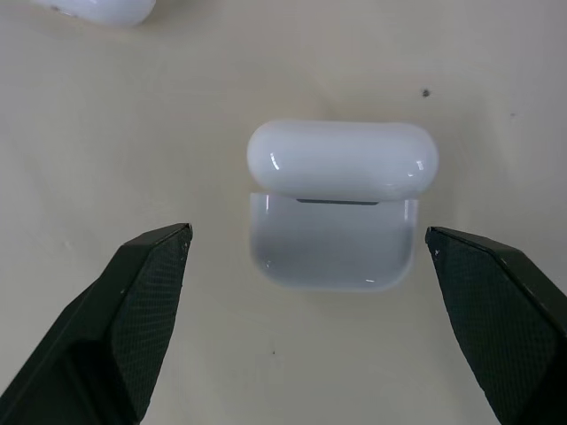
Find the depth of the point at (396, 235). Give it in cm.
10.6 cm

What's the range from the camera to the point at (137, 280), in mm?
66 mm

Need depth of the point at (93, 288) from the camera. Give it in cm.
6.4 cm

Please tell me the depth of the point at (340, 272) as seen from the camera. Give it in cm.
10.8 cm

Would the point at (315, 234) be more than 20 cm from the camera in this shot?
Nope

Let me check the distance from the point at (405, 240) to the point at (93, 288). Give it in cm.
8.5 cm

